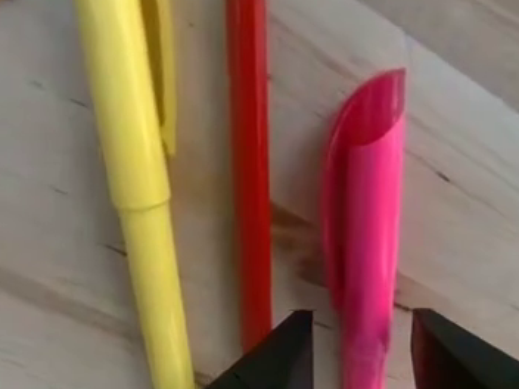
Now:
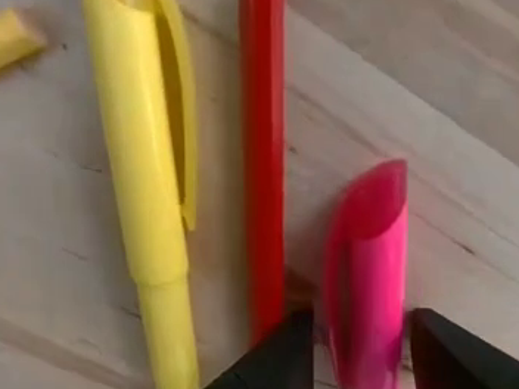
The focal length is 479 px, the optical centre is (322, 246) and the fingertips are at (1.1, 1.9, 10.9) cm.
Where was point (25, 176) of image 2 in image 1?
[9, 108]
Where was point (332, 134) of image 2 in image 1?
[311, 62]
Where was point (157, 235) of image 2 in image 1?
[137, 158]
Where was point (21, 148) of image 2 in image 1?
[4, 79]
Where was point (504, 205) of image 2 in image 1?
[477, 130]
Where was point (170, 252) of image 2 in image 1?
[151, 176]
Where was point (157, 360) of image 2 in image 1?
[140, 292]
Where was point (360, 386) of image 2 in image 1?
[353, 306]
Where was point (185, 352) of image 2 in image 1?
[169, 284]
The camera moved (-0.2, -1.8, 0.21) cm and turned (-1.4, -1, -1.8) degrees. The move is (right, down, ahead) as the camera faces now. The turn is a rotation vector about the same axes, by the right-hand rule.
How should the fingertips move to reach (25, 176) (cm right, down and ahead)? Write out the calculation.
Match in image 1: (9, 108)
Lens distortion: small
Without the rotation = (9, 108) rotated by (1.4, 1, 1.8) degrees = (23, 87)
Parallax in y = 87 - 176 = -89 px
Pixels from centre = 87 - 246 = -159 px
Depth = (focal length * move down - pixels from centre * move ahead) / parallax = (479 * (-1.8) - (-159) * 0.21) / (-89) = (-862.2 - (-33.39)) / (-89) = -828.81 / (-89) = 9.3 cm
Right of the camera = (x - centre x) * depth / focal length = (25 - 322) * 9.3 / 479 = -5.8 cm
Down from the camera = (y - centre y) * depth / focal length = (176 - 246) * 9.3 / 479 = -1.4 cm
Offset = (right, down, depth) - fingertips = (-5.8, -1.4, 9.3) - (1.1, 1.9, 10.9) = (-6.9, -3.3, -1.6) cm
Between the fingers? no
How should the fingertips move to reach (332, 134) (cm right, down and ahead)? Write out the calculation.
Match in image 1: (311, 62)
Lens distortion: small
Without the rotation = (311, 62) rotated by (1.4, 1, 1.8) degrees = (325, 48)
Parallax in y = 48 - 134 = -86 px
Pixels from centre = 48 - 246 = -198 px
Depth = (focal length * move down - pixels from centre * move ahead) / parallax = (479 * (-1.8) - (-198) * 0.21) / (-86) = (-862.2 - (-41.58)) / (-86) = -820.62 / (-86) = 9.5 cm
Right of the camera = (x - centre x) * depth / focal length = (332 - 322) * 9.5 / 479 = 0.2 cm
Down from the camera = (y - centre y) * depth / focal length = (134 - 246) * 9.5 / 479 = -2.2 cm
Offset = (right, down, depth) - fingertips = (0.2, -2.2, 9.5) - (1.1, 1.9, 10.9) = (-0.9, -4.1, -1.4) cm
Between the fingers? no
